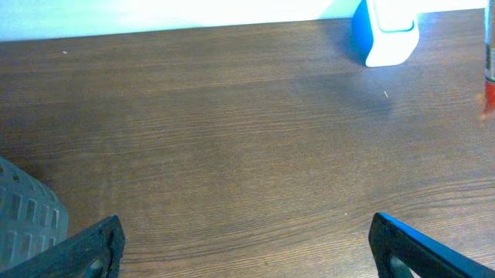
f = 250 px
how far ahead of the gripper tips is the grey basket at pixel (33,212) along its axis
127 mm

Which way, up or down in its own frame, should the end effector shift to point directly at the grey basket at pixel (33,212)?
down

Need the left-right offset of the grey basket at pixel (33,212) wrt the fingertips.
223 mm left

